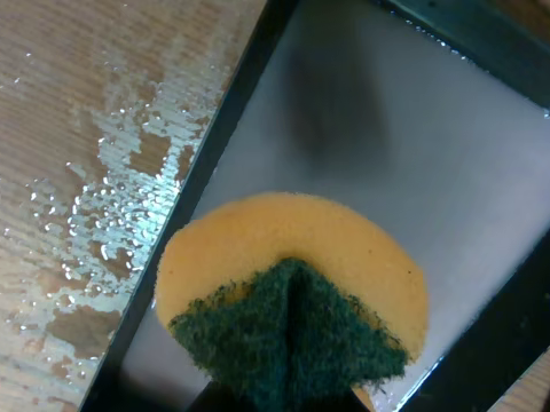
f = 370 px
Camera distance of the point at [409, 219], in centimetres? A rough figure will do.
19
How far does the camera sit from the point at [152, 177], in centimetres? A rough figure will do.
19
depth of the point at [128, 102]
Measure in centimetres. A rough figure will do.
18
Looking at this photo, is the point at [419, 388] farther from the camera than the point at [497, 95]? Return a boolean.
True
